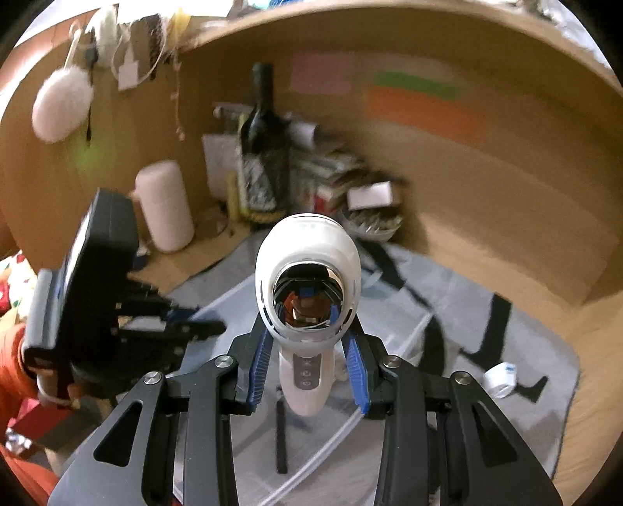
* **depth order the spot at (441, 74) vs the spot at (281, 95) - farther:** The spot at (281, 95).
* **Euclidean distance the spot at (281, 95) to the spot at (368, 213):** 329 mm.
* **camera depth of the spot at (306, 294):** 92 mm.
* **farther of the spot at (273, 397) and the spot at (340, 243):** The spot at (273, 397).
